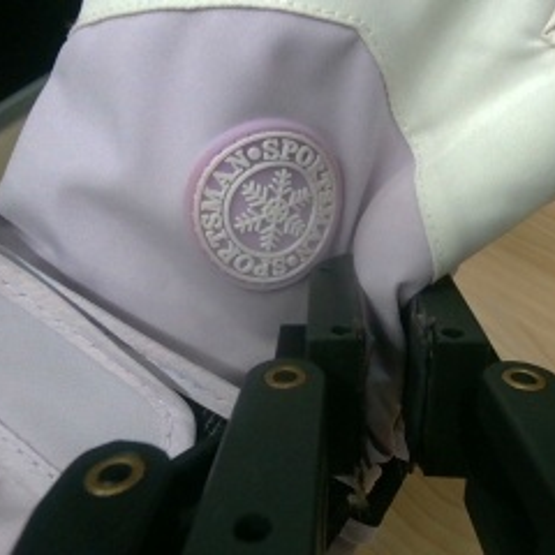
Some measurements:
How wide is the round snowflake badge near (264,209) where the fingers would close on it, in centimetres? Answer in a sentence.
I'd say 2.6cm.
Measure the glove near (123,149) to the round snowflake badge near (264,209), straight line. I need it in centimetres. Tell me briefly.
2.6cm
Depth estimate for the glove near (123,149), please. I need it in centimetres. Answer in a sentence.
It's 8.7cm away.
